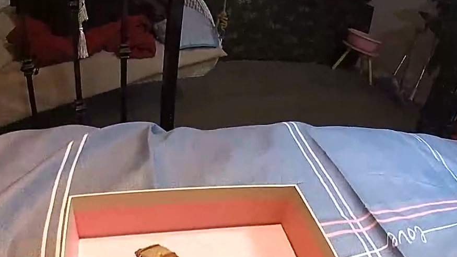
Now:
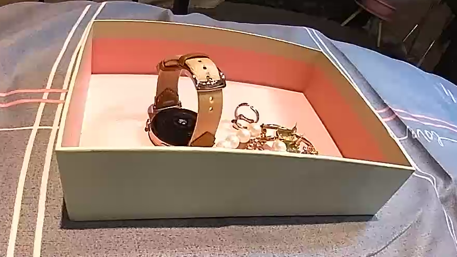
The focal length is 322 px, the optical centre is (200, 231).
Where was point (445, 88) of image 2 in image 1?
[433, 149]
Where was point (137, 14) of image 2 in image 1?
[118, 144]
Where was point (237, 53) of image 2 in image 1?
[213, 204]
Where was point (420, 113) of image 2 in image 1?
[403, 204]
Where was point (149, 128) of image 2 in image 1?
out of view
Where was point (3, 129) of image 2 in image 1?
out of view
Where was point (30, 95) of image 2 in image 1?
out of view
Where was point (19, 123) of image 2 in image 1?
out of view
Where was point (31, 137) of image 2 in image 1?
out of view
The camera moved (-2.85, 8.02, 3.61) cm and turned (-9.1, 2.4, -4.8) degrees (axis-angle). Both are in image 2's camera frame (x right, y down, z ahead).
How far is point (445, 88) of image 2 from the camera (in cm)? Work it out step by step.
Same point in image 1: (433, 149)
Lens distortion: too large to triangulate
Depth ≈ 43.5 cm
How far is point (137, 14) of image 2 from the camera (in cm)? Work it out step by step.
Same point in image 1: (118, 144)
Lens distortion: too large to triangulate
Depth ≈ 30.0 cm
